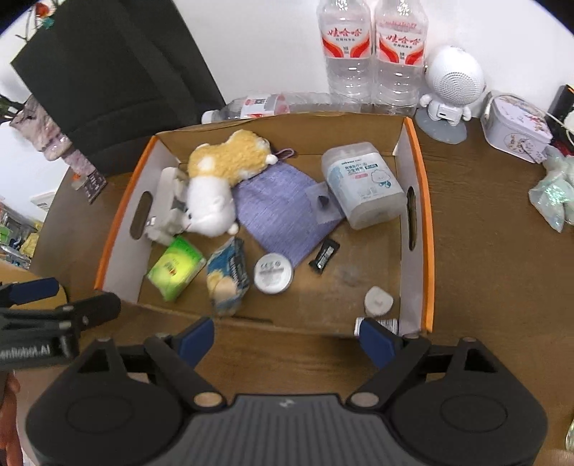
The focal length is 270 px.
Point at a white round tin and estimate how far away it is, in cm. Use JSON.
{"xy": [272, 273], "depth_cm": 26.1}
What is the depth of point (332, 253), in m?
0.268
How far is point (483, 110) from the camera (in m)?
0.283
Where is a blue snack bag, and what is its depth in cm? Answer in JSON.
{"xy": [228, 275], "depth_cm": 25.4}
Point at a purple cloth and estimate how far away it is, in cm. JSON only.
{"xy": [283, 212], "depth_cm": 28.4}
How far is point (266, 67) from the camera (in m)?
0.316
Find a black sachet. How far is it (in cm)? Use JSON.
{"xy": [323, 256], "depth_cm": 26.6}
